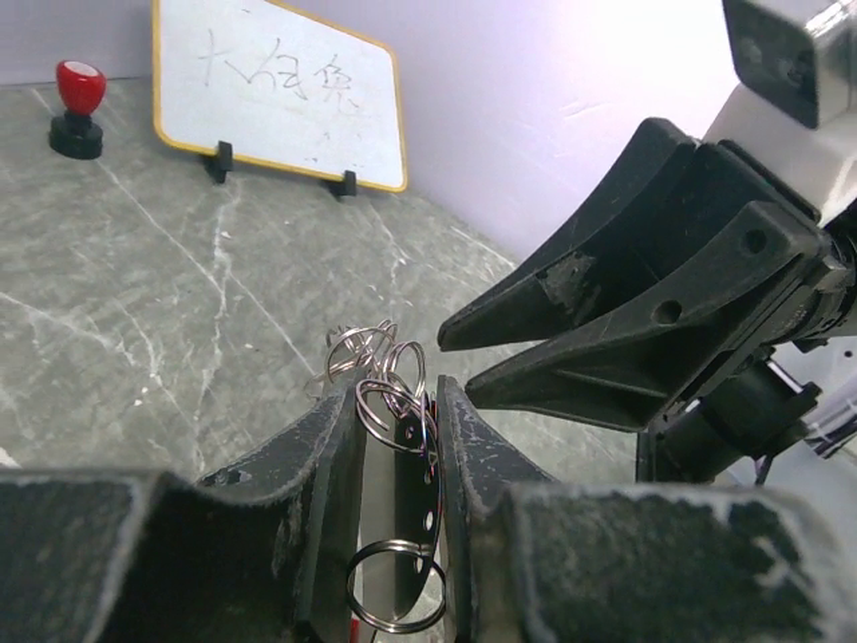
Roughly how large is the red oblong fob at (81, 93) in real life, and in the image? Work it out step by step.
Real size ≈ 4.0 cm
Opposite edges: (81, 63), (81, 114)
Size in pixels = 114 - 63 = 51 px
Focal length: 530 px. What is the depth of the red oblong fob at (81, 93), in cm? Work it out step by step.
Depth = focal length * real size / size in pixels = 530 * 4.0 / 51 = 41.6 cm
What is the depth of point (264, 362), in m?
0.396
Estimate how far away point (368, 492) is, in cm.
12.7
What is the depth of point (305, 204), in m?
0.590
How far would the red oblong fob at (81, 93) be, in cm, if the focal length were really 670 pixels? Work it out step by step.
Depth = focal length * real size / size in pixels = 670 * 4.0 / 51 = 52.5 cm
